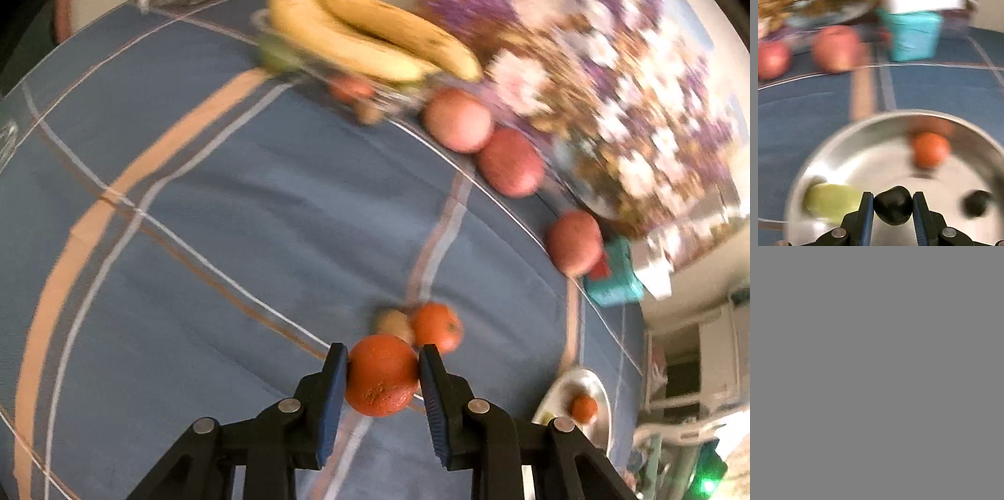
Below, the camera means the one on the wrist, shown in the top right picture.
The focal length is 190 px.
object width the orange fruit at (930, 149) = 3.7 centimeters.
the dark fruit at (976, 202) depth = 16.2 centimeters.
the dark plum at (894, 205) distance to camera = 11.4 centimeters.
